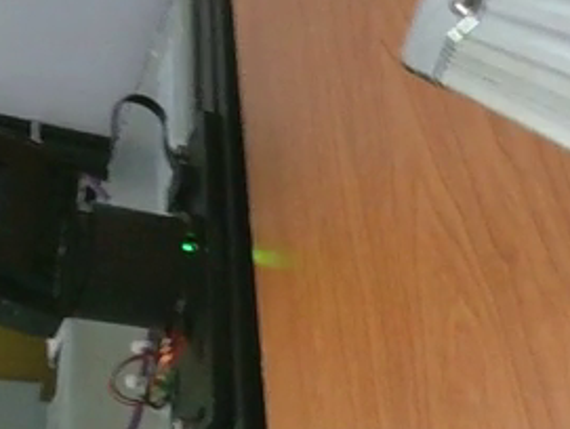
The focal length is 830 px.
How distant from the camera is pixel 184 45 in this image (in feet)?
1.980

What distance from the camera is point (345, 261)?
11.73 inches

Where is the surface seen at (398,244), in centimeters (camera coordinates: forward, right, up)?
(26.5, 3.7, -1.0)

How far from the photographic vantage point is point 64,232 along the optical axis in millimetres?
403

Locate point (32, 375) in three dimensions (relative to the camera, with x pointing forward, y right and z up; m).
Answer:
(3.412, -1.050, -0.672)

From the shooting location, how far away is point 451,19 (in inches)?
5.42

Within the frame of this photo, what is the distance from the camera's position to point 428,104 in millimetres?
266

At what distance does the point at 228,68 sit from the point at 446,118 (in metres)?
0.261

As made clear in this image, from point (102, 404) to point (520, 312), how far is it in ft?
1.693

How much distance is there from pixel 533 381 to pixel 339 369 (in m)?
0.102

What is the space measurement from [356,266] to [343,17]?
0.110 m

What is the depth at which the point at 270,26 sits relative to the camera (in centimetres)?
42.9

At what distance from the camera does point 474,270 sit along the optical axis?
0.224 metres

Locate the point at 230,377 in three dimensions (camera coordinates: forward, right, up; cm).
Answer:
(38.3, -2.6, -7.7)

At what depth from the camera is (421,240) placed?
9.94 inches

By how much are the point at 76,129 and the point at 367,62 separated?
1.762ft

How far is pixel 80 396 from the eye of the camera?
75.7 centimetres
